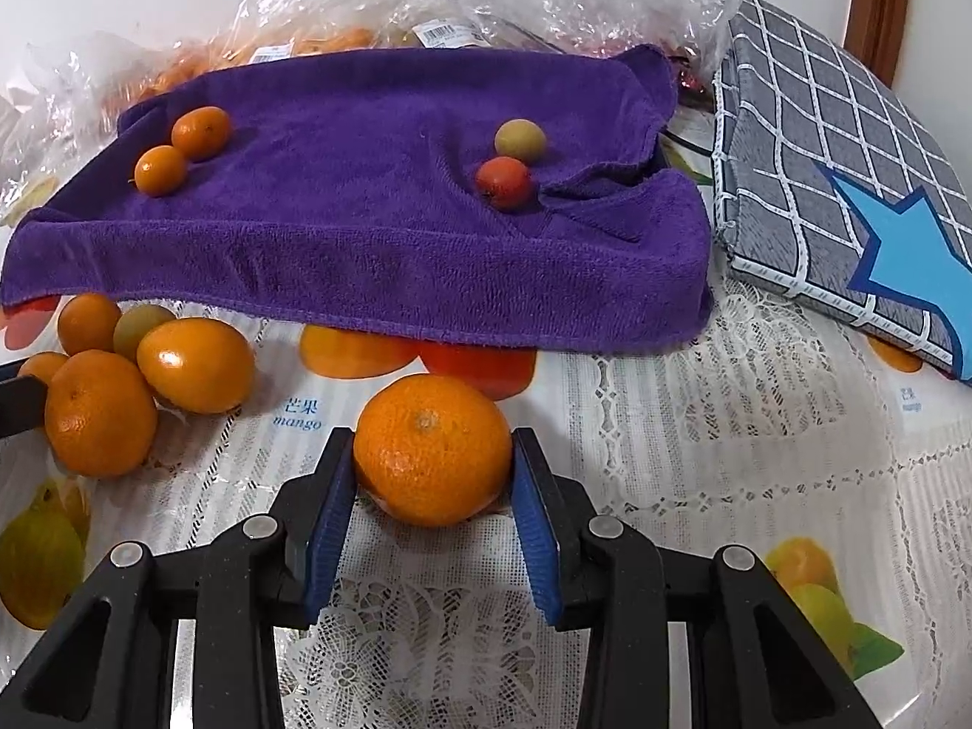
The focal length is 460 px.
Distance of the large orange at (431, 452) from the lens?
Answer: 102 millimetres
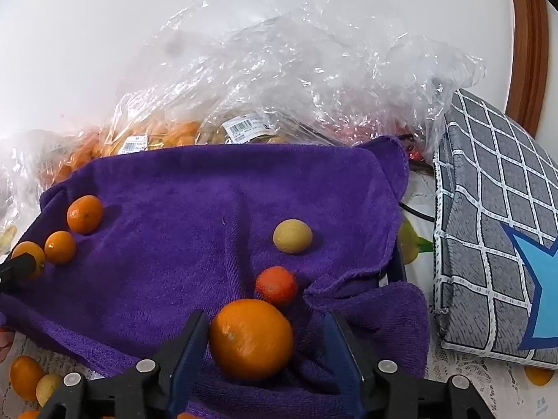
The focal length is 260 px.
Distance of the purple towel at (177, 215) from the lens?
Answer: 219 millimetres
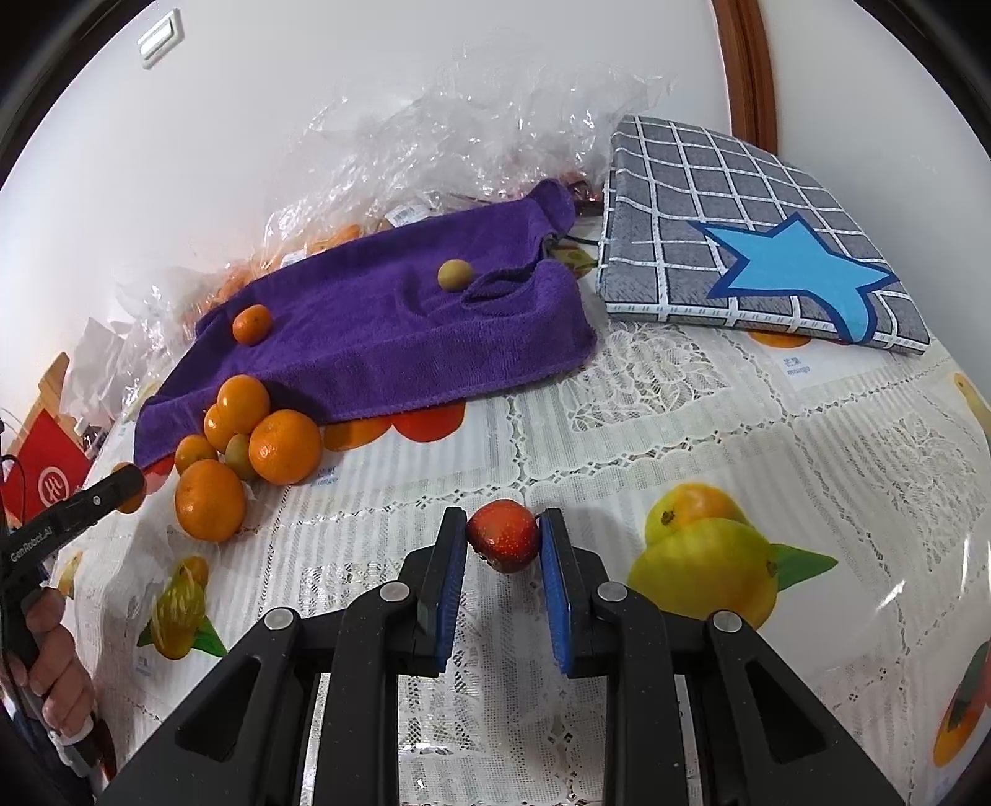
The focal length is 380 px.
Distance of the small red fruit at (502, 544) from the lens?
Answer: 109 millimetres
